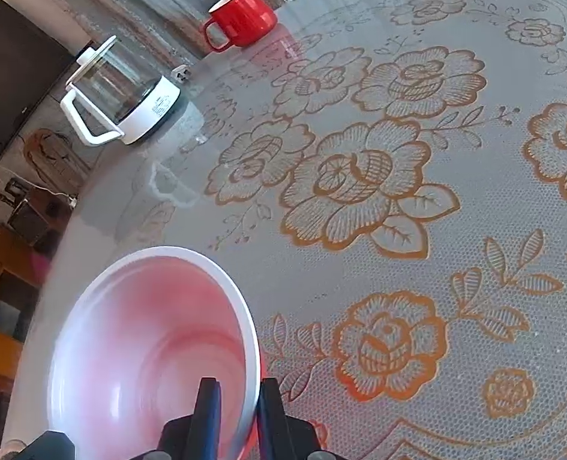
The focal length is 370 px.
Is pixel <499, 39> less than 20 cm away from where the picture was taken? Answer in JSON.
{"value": false}

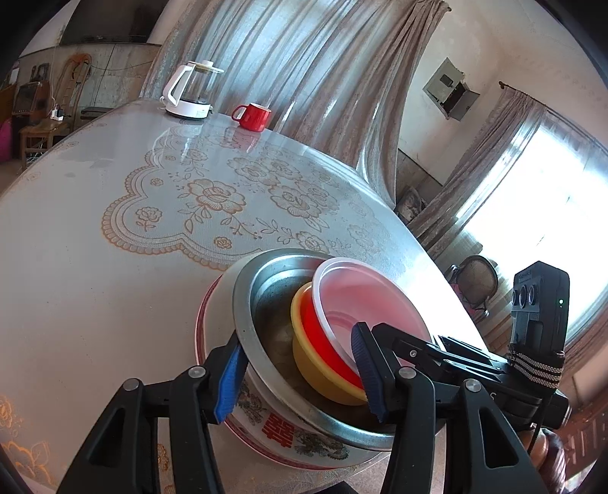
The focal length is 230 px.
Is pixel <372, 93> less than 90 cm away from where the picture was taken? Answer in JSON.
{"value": false}

